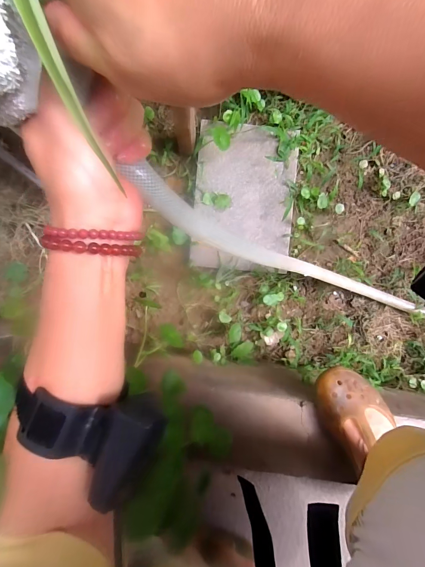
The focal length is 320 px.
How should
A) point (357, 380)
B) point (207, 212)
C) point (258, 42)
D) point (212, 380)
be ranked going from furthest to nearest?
point (207, 212) → point (212, 380) → point (357, 380) → point (258, 42)

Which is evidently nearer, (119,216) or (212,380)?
(119,216)

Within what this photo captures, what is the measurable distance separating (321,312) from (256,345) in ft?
0.52

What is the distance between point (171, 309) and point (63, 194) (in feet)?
1.71

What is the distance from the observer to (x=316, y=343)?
70.2 centimetres

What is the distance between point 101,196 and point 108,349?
0.338ft

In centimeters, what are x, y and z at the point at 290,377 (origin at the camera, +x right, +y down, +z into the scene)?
(14.8, 17.9, 61.1)

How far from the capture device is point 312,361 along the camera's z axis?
0.69 meters

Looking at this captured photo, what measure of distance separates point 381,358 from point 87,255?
2.192 ft

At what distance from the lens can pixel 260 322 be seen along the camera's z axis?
688mm

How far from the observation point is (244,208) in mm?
673

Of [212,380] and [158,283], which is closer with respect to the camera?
[212,380]

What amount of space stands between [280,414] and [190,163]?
1.665 ft

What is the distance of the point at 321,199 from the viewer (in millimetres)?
646

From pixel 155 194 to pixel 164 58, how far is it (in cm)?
13.8

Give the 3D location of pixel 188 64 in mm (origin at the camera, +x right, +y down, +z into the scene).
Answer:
(-9, -84, 123)

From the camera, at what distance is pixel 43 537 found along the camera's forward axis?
0.658ft

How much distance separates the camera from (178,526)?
1.091 feet

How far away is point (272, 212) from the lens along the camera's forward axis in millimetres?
671

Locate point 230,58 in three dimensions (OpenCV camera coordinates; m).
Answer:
(0.006, -0.081, 0.115)

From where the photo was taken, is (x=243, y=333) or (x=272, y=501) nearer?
(x=272, y=501)

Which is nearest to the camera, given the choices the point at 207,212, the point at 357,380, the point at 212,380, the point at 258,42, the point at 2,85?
the point at 258,42

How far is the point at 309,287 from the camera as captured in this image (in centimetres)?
69.7
